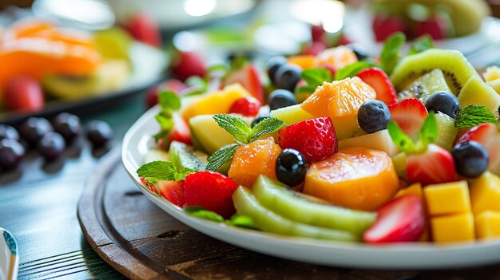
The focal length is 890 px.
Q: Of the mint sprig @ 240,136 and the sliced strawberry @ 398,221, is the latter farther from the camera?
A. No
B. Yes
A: A.
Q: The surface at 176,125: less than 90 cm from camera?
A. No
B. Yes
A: B.
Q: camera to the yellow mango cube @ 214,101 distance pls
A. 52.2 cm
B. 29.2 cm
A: A.
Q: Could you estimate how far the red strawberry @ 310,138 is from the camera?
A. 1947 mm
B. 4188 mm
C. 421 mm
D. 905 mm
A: C.
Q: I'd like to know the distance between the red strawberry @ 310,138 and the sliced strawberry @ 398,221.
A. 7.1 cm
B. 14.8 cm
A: A.
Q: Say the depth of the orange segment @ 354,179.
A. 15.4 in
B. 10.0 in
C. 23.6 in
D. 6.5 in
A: A.
